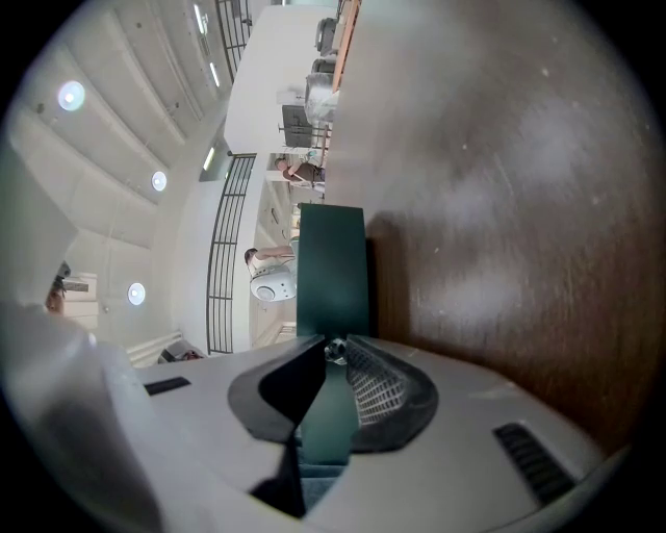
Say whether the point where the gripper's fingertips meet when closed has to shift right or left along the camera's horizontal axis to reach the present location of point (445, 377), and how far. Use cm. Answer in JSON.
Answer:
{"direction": "right", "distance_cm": 4.3}

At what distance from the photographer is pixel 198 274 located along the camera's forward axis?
3471 mm

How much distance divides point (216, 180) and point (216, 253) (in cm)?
231.4

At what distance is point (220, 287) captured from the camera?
3.605m

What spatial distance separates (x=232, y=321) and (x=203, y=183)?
13.822 feet

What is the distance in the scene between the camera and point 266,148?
3950 mm

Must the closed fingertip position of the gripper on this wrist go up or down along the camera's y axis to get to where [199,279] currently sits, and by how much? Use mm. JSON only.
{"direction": "down", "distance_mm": 378}

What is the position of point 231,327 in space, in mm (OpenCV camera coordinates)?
(-2781, 1712, 3589)

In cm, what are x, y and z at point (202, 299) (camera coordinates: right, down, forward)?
(-360.4, 96.8, 345.2)

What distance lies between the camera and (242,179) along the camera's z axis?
392.2 centimetres

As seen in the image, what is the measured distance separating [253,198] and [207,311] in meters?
3.386

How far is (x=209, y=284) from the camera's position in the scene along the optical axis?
3555mm

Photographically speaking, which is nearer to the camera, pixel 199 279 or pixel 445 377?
pixel 445 377

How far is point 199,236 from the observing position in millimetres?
3541

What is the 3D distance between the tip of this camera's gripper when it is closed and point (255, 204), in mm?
4783

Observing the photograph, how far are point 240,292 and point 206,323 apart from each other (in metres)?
1.347

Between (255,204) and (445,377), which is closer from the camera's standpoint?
(445,377)

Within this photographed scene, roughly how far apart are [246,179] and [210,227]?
1732mm

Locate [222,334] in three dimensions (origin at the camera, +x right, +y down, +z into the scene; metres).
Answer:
(-3.069, 1.931, 3.501)

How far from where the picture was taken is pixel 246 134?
132.34 inches

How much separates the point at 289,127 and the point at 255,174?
174.2 centimetres

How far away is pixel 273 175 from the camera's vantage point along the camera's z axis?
415.6 centimetres

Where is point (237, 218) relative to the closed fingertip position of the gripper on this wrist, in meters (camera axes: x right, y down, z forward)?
(-2.697, -1.321, 3.747)

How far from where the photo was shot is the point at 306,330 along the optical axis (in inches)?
4.23

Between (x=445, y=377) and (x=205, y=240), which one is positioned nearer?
(x=445, y=377)
